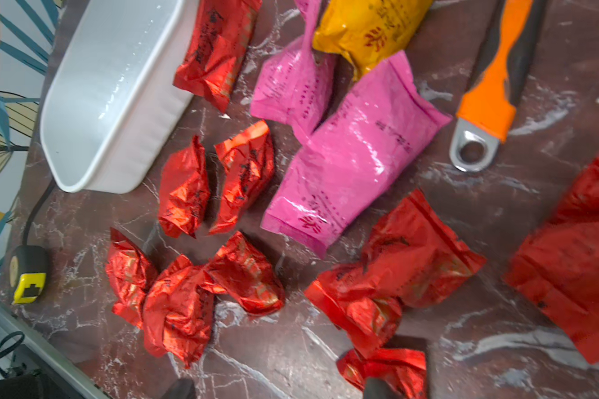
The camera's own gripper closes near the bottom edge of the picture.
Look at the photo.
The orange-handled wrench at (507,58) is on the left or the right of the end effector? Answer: Right
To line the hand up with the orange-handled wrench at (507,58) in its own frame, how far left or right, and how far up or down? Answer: Right by 0.128 m, up by 0.088 m
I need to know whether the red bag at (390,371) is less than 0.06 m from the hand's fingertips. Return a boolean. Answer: False
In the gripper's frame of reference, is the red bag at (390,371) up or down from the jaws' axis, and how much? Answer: Down by 0.064 m
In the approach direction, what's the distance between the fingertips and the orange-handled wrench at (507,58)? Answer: Approx. 0.129 m
